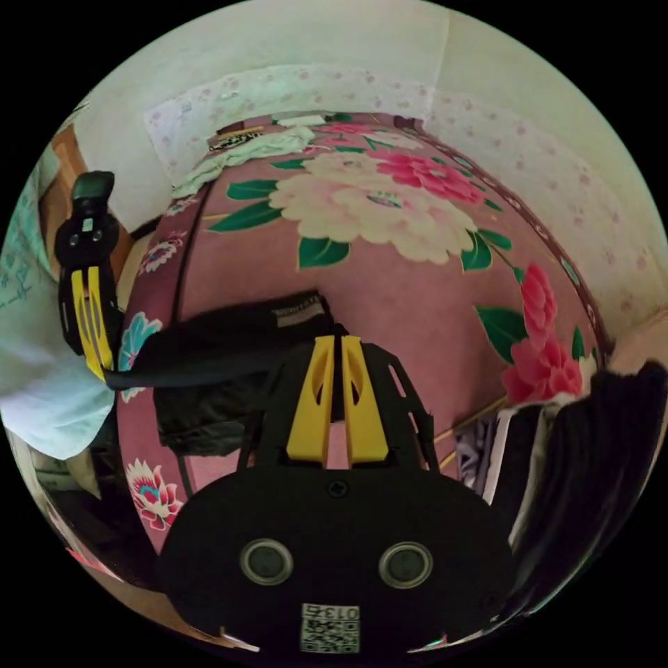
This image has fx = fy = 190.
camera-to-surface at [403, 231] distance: 0.489 m
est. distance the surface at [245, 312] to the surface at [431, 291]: 0.403 m
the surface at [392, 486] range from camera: 0.045 m
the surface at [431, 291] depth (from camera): 0.411 m
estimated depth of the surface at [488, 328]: 0.387 m
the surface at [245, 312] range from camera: 0.339 m
